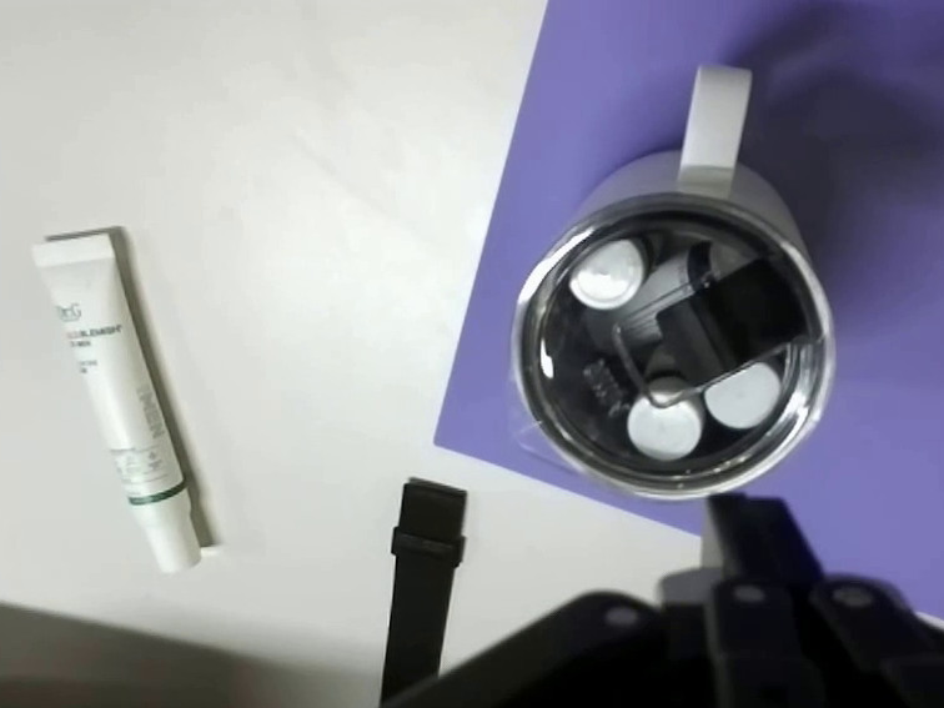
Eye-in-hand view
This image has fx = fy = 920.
A hand sweeping in sideways from the right side of the frame would come level with which one first, the mug or the white tube? the mug
Splitting the picture with one vertical line so the mug and the white tube land on different sides, which side gets the white tube: right or left? left
